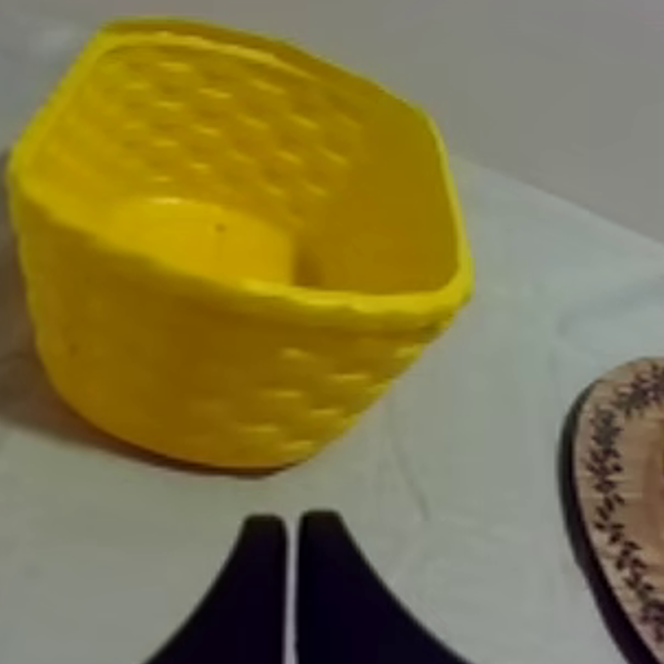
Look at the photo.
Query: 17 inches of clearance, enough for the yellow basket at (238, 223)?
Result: yes
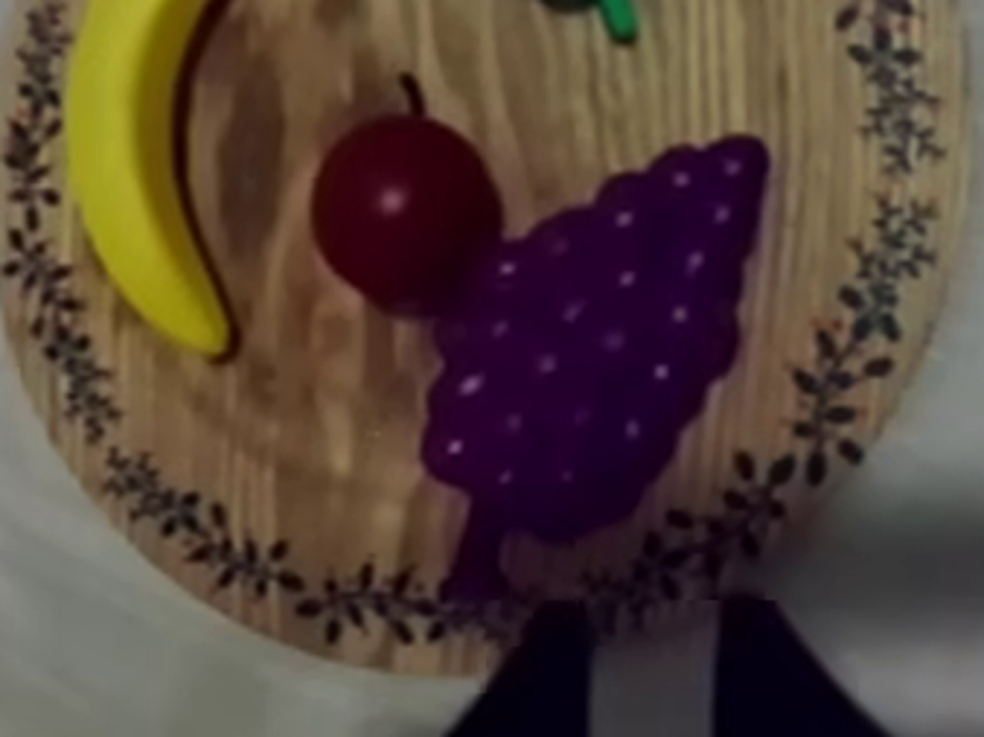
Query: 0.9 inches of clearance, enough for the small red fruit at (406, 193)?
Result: no
